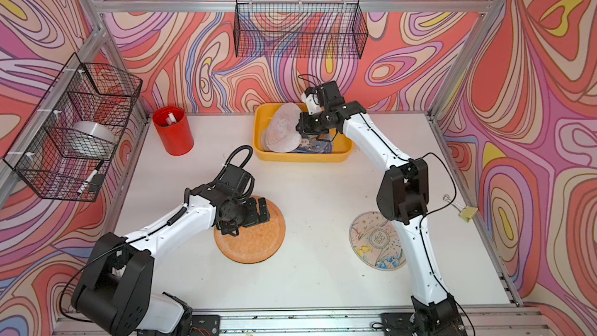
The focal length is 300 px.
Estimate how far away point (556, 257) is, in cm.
73.0
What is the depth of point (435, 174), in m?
0.63
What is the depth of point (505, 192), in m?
0.88
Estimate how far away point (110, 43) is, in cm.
98.3
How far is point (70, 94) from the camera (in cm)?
76.6
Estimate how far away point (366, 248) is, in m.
0.88
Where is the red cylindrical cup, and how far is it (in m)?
(173, 127), 1.011 m
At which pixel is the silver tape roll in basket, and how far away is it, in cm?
(94, 140), 71.3 cm
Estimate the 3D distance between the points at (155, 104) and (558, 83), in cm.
125.6
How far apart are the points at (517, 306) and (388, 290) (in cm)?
35.1
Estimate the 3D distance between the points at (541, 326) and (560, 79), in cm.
61.4
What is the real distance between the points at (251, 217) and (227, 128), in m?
0.55
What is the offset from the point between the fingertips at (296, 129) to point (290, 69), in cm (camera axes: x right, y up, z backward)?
-1.4, 22.4, -11.1
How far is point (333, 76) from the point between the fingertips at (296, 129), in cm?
28.6
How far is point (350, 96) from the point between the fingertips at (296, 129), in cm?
33.2
